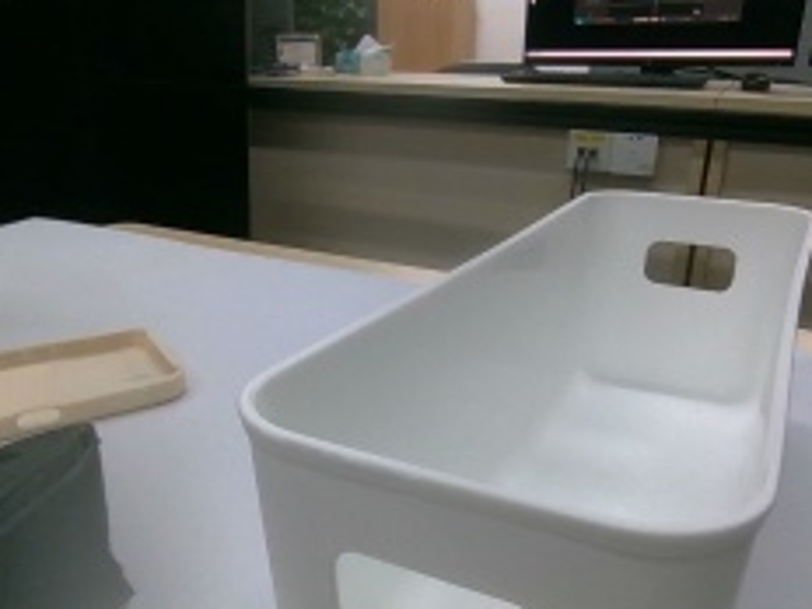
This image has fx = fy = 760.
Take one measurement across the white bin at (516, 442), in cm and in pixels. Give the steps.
Physical size ≈ 8.6 cm
Edge pixels: (258, 459), (754, 532)
Size in pixels = √((754 - 258)² + (532 - 459)²) = 501 px
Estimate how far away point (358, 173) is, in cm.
174.8
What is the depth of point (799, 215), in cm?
31.5
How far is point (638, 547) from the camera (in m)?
0.111
